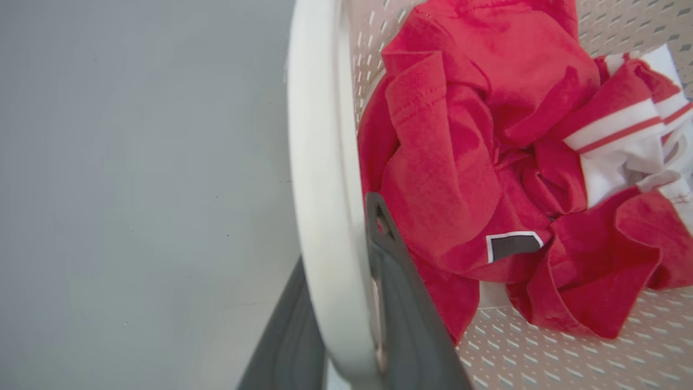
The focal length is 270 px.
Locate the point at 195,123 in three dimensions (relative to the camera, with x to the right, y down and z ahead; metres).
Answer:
(-0.125, -0.053, 0.219)

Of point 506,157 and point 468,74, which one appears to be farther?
point 506,157

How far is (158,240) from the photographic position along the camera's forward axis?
0.710ft

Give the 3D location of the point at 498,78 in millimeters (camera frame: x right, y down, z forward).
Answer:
(66, -46, 112)

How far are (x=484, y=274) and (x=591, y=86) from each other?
0.113 metres

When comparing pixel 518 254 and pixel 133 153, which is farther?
pixel 133 153

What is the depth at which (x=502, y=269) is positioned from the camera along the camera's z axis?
15.2cm

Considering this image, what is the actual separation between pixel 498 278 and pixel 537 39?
0.426 feet

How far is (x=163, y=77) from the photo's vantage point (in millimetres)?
218

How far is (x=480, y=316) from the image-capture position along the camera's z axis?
0.547ft

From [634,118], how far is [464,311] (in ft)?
0.418

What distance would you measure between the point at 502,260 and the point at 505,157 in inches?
2.47

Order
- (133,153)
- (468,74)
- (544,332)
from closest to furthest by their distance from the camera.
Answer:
(468,74) → (544,332) → (133,153)

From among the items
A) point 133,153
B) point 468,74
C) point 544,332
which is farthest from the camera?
point 133,153

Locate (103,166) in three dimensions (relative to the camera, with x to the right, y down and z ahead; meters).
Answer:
(-0.204, -0.017, 0.215)

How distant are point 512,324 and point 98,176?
32.9cm

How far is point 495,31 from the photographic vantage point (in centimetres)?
12.2

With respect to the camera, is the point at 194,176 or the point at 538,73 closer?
the point at 538,73

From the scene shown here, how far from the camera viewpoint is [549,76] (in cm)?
11.9

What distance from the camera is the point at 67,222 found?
0.700ft

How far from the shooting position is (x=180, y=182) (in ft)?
0.712

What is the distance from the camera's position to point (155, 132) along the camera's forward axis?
0.711ft
